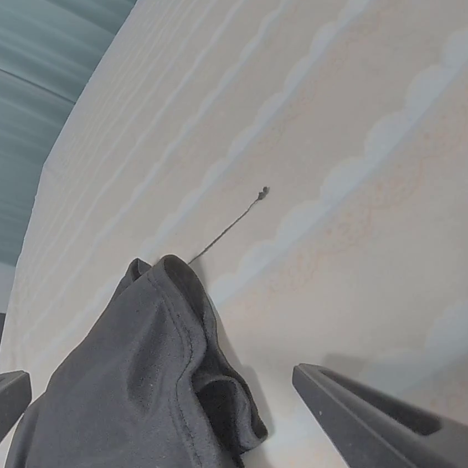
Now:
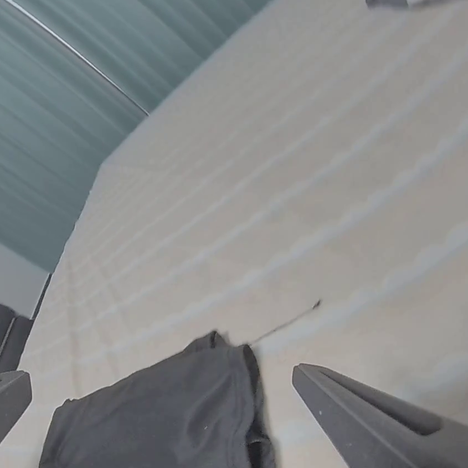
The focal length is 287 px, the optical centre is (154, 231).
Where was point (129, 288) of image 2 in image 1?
[36, 315]
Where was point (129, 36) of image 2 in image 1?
[38, 33]
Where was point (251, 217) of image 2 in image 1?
[86, 255]
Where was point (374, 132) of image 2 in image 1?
[164, 157]
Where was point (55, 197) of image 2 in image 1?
[17, 202]
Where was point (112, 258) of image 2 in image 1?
[33, 281]
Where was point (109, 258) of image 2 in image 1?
[32, 280]
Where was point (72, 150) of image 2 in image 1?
[19, 156]
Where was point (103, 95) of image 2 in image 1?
[31, 96]
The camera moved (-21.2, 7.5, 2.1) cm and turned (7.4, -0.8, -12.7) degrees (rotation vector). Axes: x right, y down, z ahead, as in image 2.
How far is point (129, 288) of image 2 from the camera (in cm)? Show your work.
Same point in image 1: (36, 315)
Lens distortion: too large to triangulate
Depth by eye ≈ 47.0 cm
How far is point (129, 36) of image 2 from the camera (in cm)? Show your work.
Same point in image 1: (38, 33)
Lens distortion: too large to triangulate
Depth by eye ≈ 128.4 cm
